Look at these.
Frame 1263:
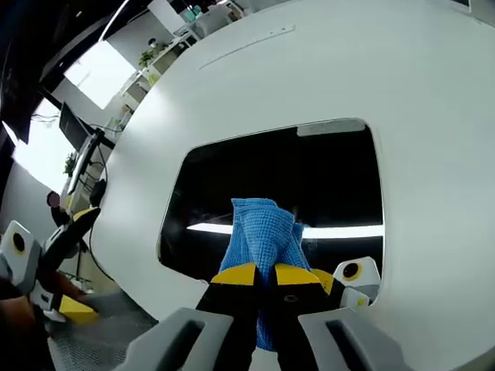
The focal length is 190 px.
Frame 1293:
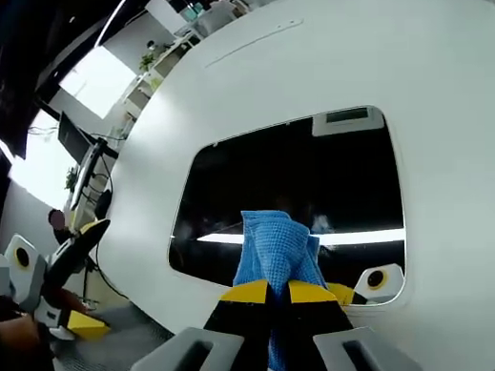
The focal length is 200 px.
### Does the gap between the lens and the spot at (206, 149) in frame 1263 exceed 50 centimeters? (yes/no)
No.

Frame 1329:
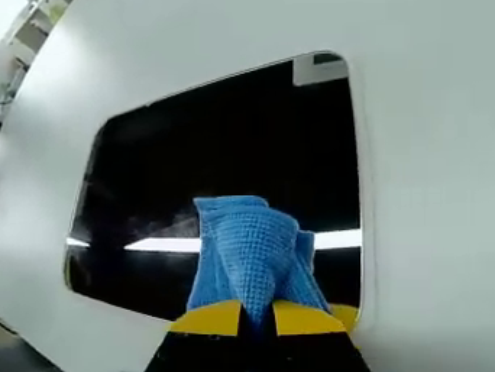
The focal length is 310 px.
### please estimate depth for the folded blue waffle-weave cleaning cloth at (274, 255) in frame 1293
Approximately 10.0 centimeters.

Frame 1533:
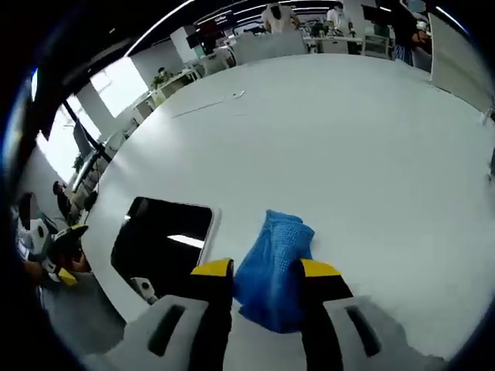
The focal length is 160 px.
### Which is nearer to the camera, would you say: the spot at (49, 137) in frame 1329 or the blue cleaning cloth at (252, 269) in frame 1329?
The blue cleaning cloth at (252, 269) in frame 1329 is nearer the lens.

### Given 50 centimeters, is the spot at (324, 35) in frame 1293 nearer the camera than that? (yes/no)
Yes.

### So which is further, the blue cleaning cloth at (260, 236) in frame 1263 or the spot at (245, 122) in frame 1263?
The more distant is the spot at (245, 122) in frame 1263.

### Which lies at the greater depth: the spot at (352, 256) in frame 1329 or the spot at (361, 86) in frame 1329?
The farther one is the spot at (361, 86) in frame 1329.

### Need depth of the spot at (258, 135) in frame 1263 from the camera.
It's about 19.6 centimeters away.

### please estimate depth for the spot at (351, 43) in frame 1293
Approximately 20.4 centimeters.

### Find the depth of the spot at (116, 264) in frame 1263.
It's 25.1 centimeters away.

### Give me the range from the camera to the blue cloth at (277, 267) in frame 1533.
Close to 10.4 centimeters.

